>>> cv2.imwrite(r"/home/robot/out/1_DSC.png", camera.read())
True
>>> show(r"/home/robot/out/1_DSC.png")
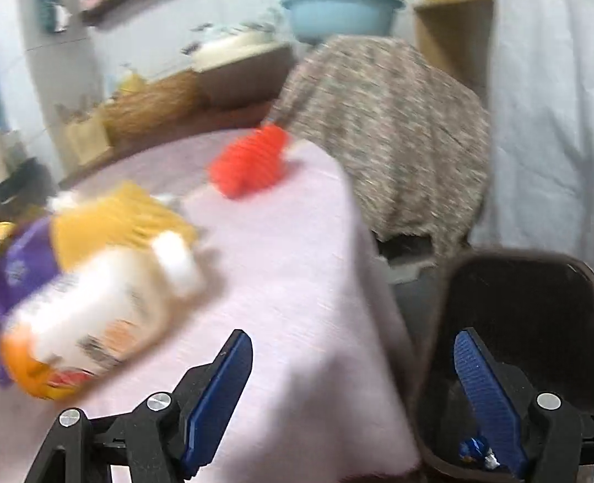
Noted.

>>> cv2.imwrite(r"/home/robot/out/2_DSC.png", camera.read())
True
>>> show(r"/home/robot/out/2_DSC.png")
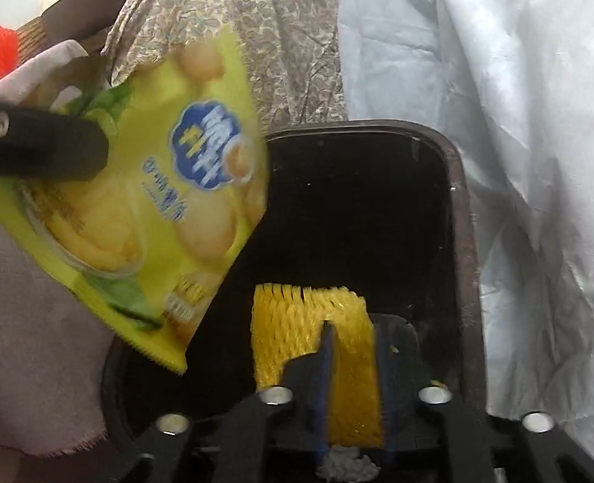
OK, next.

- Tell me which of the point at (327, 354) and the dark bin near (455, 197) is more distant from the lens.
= dark bin near (455, 197)
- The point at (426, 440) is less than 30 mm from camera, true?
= no
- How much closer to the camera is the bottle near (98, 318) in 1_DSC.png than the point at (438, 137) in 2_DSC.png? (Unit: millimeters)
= 88
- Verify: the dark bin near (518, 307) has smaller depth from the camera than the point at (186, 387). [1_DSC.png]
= no
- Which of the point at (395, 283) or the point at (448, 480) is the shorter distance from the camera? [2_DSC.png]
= point at (448, 480)
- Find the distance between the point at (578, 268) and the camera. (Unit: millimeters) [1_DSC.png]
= 307
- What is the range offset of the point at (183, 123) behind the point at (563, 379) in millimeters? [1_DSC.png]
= 518
